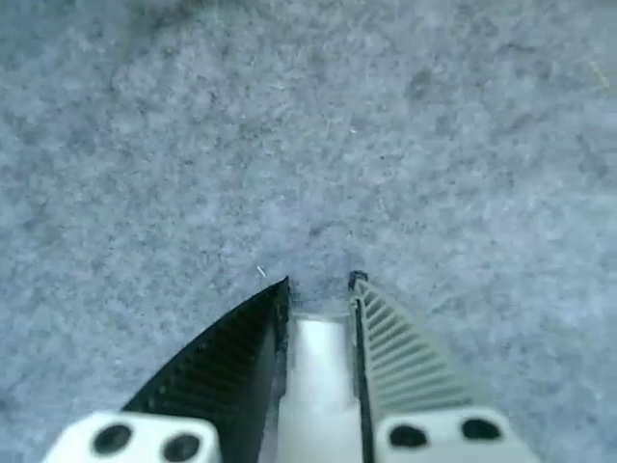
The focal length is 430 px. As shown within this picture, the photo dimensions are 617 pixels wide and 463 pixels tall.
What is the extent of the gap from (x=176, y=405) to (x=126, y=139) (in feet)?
0.242

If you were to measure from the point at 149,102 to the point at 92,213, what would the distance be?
36 mm

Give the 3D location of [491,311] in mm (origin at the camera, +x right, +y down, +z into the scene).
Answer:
(49, 21, 118)

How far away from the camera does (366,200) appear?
11.6 centimetres

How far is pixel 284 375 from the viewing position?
0.127 m

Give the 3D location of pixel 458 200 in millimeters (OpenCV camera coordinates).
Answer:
(39, -8, 113)

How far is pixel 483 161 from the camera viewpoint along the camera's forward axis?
0.363 feet

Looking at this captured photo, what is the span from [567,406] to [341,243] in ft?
0.253

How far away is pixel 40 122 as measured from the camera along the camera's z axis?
0.123m

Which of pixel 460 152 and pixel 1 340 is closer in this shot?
pixel 460 152

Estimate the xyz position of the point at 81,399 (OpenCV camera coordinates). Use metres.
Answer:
(-0.072, 0.053, 0.139)

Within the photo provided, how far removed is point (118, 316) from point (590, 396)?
0.136 metres

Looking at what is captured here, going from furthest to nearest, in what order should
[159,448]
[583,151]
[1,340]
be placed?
[1,340], [583,151], [159,448]

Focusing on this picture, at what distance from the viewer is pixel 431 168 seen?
0.112 m

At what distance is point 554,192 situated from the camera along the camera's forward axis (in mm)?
110

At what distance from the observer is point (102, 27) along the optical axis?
4.56 inches

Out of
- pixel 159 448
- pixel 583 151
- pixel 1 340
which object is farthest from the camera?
pixel 1 340

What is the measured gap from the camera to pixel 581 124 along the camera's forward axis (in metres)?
0.106

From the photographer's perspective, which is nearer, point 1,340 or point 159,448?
point 159,448

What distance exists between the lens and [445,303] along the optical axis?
0.389 ft

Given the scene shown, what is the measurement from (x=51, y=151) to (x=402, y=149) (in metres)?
0.098
